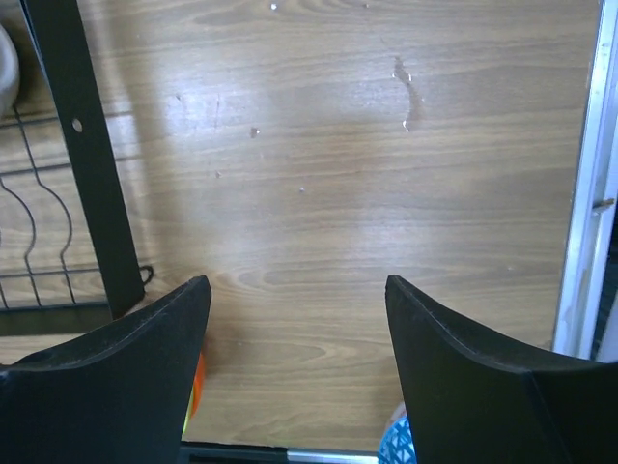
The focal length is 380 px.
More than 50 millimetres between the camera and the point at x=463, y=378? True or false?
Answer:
True
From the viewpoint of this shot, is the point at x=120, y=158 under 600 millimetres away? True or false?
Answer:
True
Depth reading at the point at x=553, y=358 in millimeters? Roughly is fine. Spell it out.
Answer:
Sixty-eight millimetres
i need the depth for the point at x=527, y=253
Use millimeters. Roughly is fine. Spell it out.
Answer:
Three hundred two millimetres
